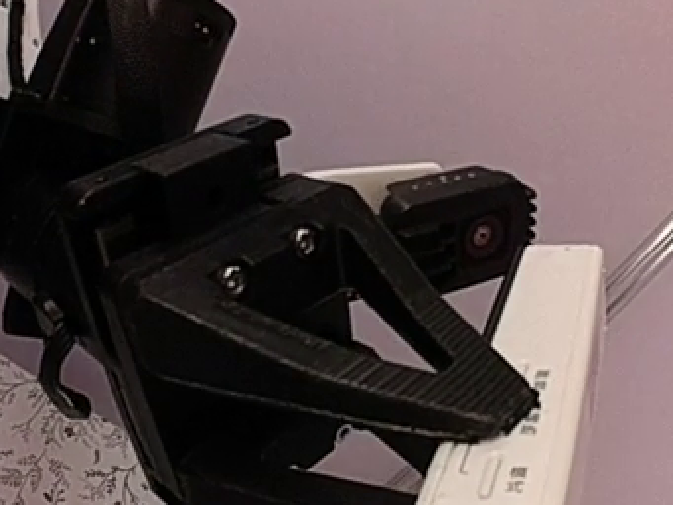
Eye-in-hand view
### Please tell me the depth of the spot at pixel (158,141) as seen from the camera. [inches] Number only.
8.5

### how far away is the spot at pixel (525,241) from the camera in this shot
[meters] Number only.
0.222

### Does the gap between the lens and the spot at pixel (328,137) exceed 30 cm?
Yep.

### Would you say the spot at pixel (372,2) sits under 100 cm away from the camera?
Yep.

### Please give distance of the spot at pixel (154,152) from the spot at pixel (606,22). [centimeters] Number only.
66.3

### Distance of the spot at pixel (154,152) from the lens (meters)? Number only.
0.158

